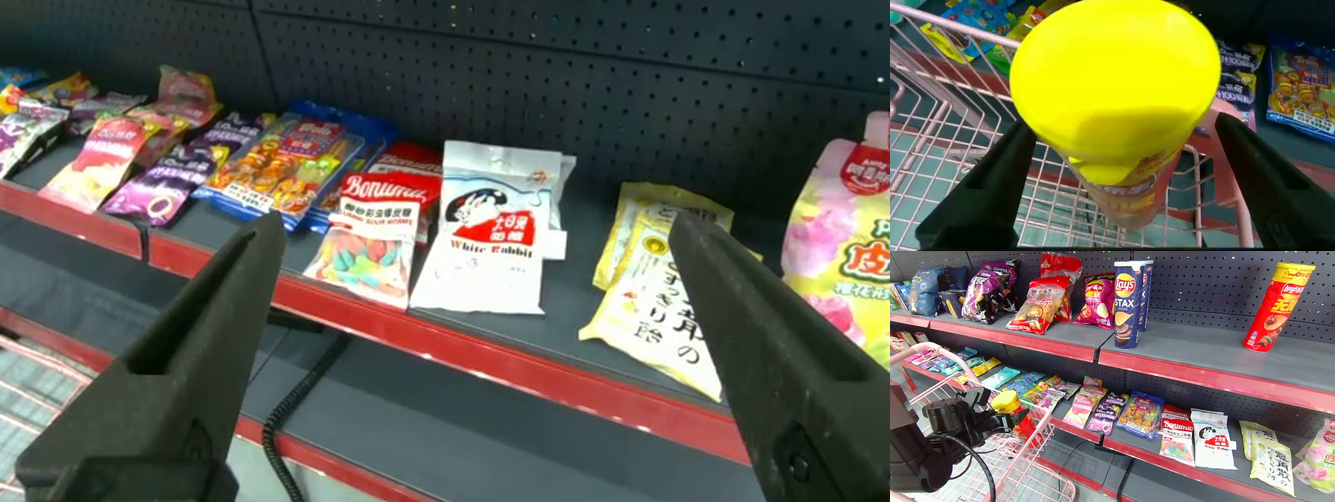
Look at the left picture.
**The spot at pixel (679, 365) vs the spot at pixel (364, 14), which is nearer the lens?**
the spot at pixel (679, 365)

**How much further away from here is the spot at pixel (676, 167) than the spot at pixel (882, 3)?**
18.2 centimeters

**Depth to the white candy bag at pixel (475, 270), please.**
53.7 centimeters

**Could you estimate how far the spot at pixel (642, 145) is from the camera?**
63.0 centimeters

